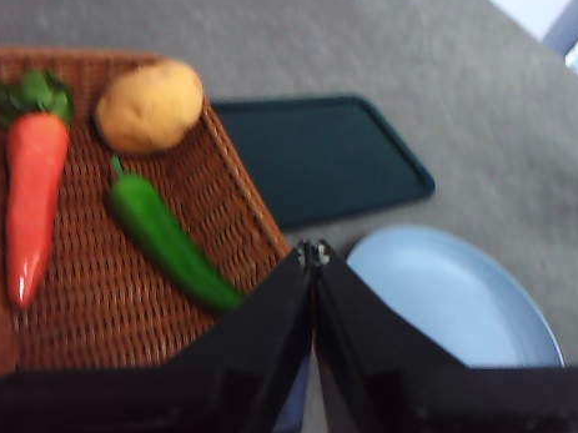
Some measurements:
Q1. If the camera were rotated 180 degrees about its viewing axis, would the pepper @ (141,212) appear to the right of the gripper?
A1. yes

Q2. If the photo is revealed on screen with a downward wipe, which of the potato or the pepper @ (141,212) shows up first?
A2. the potato

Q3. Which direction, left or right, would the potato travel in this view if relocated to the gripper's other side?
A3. right

